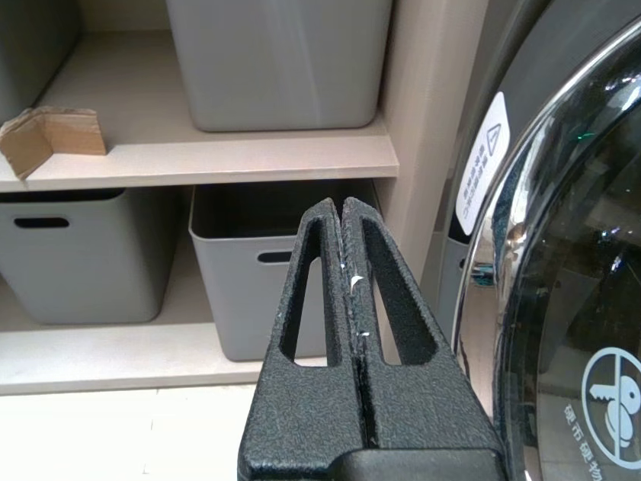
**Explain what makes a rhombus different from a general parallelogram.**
A rhombus has four sides of equal length, while a general parallelogram only needs its opposite sides to be equal.

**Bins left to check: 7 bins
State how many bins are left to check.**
7 bins

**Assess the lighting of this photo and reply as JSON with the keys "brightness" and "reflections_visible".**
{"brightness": "well lit", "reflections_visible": true}

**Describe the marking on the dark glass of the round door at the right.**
It has a pale circular symbol with a key and round shapes crossed by a line, with Chinese characters beside it.

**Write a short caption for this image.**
Gripper facing storage bins on shelves

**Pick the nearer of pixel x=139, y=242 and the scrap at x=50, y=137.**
The scrap at x=50, y=137.

